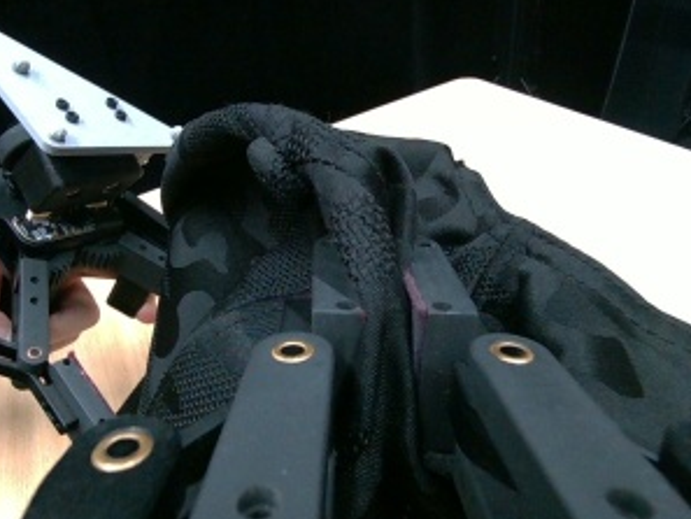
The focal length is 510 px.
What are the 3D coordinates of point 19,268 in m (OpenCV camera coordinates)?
(-0.136, 0.004, 0.207)

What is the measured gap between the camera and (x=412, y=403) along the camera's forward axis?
8.1 centimetres

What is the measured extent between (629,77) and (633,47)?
0.308 feet

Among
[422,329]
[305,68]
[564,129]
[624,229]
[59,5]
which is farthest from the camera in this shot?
[305,68]

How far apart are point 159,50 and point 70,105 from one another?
988 millimetres

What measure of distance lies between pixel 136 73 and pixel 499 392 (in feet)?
3.844

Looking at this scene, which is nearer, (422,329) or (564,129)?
(422,329)

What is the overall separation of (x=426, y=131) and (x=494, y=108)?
9.2 cm

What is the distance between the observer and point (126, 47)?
1026 millimetres

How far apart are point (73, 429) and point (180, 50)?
3.523ft

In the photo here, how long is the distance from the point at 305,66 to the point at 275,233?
124.3 cm

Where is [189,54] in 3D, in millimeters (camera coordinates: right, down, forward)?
(-344, -453, 1101)

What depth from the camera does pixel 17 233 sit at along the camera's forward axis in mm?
206

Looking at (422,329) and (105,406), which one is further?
(105,406)

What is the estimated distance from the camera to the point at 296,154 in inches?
4.02

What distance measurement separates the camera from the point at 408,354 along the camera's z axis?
8.4 centimetres

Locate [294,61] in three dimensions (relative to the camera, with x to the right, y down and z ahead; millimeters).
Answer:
(-126, -489, 1240)

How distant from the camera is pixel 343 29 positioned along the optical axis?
49.95 inches

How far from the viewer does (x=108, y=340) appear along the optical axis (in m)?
0.371

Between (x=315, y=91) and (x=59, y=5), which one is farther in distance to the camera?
(x=315, y=91)

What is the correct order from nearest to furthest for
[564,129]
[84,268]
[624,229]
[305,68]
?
1. [84,268]
2. [624,229]
3. [564,129]
4. [305,68]

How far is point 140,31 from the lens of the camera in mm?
1027

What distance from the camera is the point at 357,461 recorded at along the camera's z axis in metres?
0.076
